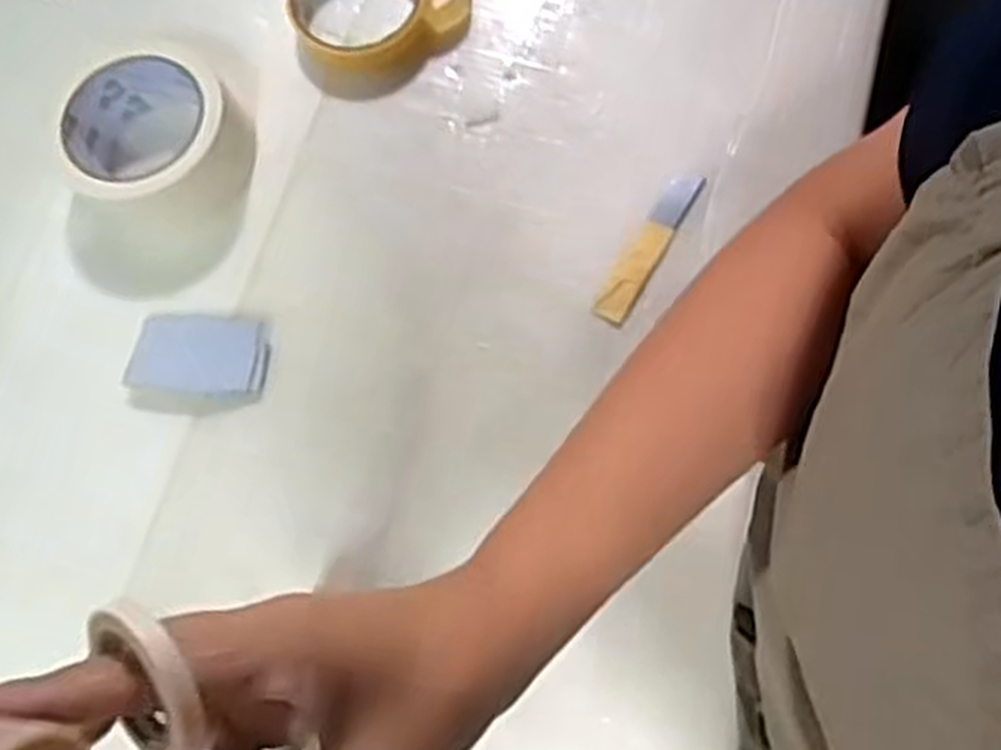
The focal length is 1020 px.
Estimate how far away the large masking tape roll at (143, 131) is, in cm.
59.7
